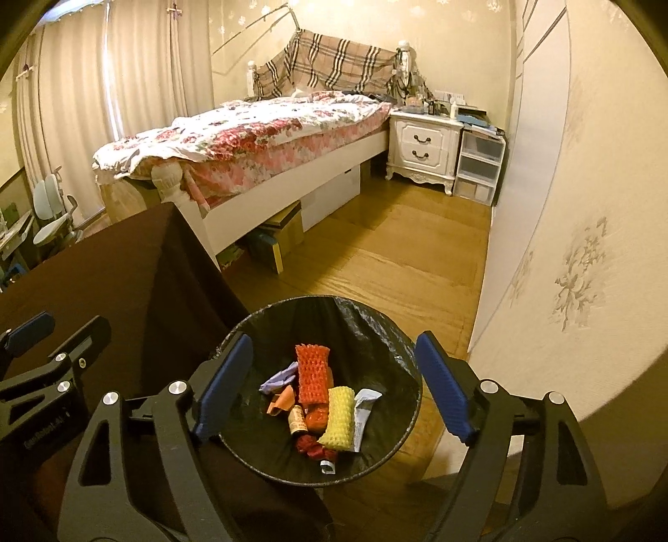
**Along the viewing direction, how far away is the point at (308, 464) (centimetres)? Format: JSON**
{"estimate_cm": 22.7}

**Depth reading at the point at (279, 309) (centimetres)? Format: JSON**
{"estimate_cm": 36.8}

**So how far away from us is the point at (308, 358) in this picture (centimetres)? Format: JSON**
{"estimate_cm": 34.6}

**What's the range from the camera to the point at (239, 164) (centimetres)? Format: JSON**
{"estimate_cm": 75.6}

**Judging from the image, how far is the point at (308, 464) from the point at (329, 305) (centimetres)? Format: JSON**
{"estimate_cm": 22.2}

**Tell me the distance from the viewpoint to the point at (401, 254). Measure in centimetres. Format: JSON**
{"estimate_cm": 118.7}

